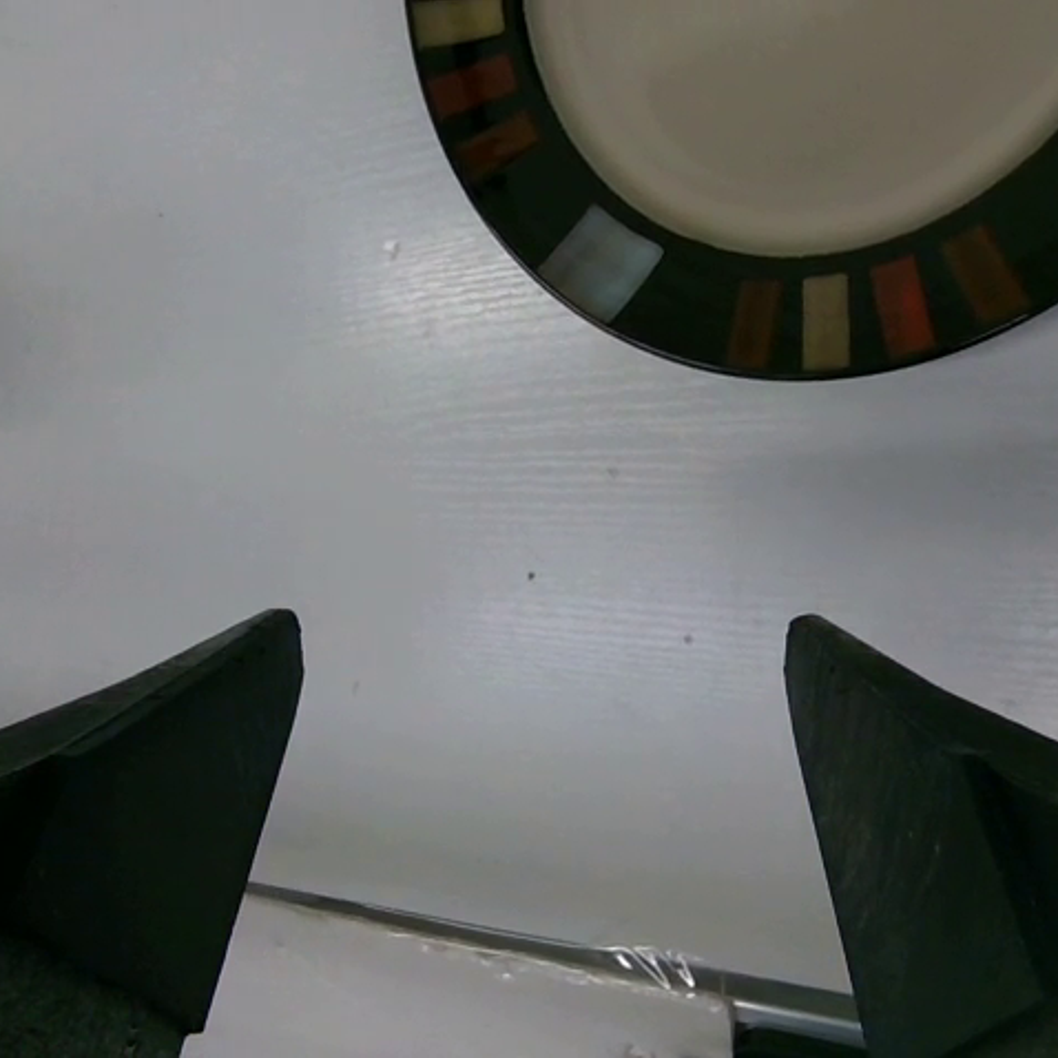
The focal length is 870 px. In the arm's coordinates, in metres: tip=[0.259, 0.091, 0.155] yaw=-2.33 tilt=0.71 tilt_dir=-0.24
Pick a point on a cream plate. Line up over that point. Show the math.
Cream plate: pixel (817, 129)
Spot straight below the gripper: (734, 472)
Offset right in the picture ≈ 0.020 m
Offset up in the picture ≈ 0.098 m
Picture right, in the arm's axes = (cos(yaw), sin(yaw)) = (cos(-2.33), sin(-2.33)) = (-0.688, -0.725)
Picture up, in the arm's axes = (-sin(yaw), cos(yaw)) = (0.725, -0.688)
Move = offset right × picture right + offset up × picture up = 0.020 × (-0.688, -0.725) + 0.098 × (0.725, -0.688) = (0.057, -0.082) m
Goal = tip + move = (0.259, 0.091) + (0.057, -0.082) = (0.316, 0.009) m
Length of the move = √(0.057² + (-0.082)²) = 0.100 m
Lined up already (within 0.02 m)? 0.100 ≥ 0.02, so no
